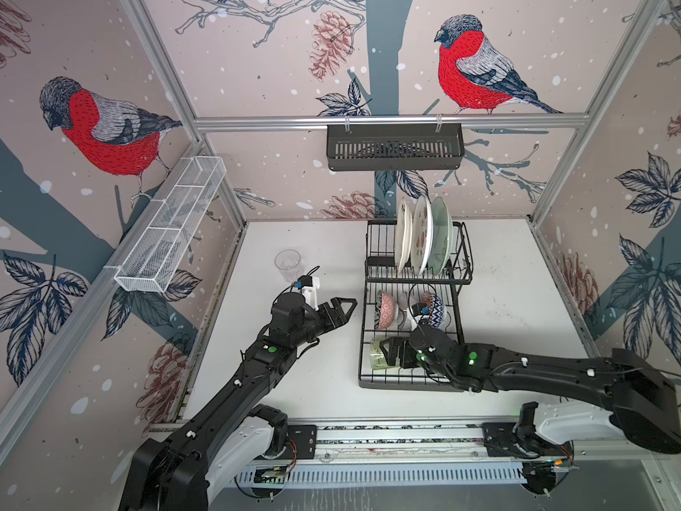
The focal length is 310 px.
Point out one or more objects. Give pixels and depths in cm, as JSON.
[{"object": "clear plastic cup", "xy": [290, 262], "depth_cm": 106.7}, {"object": "cream plate", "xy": [403, 236], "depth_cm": 69.4}, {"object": "white patterned plate", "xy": [423, 251], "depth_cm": 69.1}, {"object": "pale green plate", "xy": [441, 249], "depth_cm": 71.1}, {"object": "aluminium base rail", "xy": [362, 454], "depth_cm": 73.4}]
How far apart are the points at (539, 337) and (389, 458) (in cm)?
53.1
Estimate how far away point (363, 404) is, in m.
0.821
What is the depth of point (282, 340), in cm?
62.9
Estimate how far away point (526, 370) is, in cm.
52.5
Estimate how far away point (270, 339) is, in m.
0.638
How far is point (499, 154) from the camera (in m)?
1.070
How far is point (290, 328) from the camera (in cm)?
63.0
